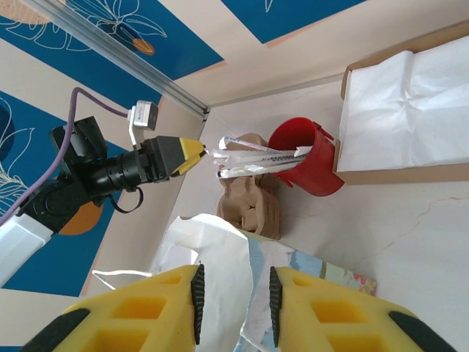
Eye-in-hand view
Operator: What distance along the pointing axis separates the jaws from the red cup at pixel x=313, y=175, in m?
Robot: Estimated 0.330 m.
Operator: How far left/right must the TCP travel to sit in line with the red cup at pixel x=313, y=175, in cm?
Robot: Something like 11.9 cm to the right.
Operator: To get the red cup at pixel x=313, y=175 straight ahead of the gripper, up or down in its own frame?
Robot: Move down.
